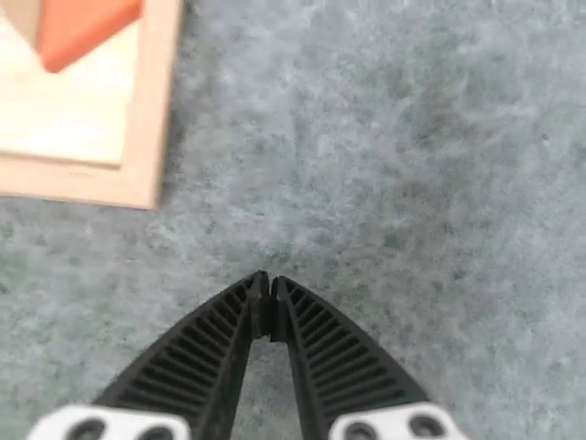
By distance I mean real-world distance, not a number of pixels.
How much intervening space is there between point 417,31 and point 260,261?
0.100 m

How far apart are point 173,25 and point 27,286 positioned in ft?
0.297

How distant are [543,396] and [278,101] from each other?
147 millimetres

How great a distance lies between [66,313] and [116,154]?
5.1cm

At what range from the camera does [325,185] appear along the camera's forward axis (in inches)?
5.64

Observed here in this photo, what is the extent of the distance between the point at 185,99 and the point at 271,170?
0.036m

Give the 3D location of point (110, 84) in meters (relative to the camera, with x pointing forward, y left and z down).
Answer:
(0.130, 0.055, -0.041)

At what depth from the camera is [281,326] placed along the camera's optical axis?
116 mm

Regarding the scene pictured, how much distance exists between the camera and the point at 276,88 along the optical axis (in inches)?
5.58

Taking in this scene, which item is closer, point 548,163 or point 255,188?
point 255,188

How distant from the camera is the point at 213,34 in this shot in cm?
13.8

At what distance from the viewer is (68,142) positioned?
0.126m

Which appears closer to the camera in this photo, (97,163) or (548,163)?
(97,163)

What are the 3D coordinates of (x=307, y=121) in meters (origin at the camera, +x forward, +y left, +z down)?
(0.143, -0.006, -0.033)

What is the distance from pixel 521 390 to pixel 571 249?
0.186 feet

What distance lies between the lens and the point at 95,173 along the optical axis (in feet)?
0.412

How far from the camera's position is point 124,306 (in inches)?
5.12

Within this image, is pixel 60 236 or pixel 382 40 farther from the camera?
pixel 382 40

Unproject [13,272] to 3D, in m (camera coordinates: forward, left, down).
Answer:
(0.125, 0.083, 0.017)

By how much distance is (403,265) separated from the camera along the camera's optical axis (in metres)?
0.148

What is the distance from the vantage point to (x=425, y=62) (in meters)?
0.152
